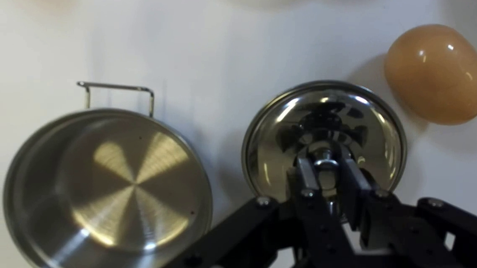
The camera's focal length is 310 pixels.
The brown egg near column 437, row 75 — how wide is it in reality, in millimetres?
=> 59 millimetres
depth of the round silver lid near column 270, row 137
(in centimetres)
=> 17.4 centimetres
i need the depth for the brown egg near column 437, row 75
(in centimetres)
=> 15.7 centimetres
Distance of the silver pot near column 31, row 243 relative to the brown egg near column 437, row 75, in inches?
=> 8.7 inches
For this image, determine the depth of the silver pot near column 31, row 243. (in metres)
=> 0.154 metres
